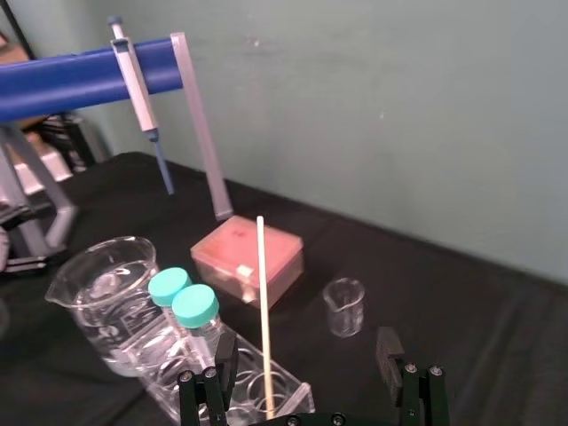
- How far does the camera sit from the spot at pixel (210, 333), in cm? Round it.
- 28 centimetres
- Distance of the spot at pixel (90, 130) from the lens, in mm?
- 1567 millimetres
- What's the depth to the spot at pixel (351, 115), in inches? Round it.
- 30 inches
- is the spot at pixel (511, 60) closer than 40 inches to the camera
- yes
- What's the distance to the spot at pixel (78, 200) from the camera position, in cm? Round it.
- 70 centimetres
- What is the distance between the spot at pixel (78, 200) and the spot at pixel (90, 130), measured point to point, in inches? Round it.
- 41 inches
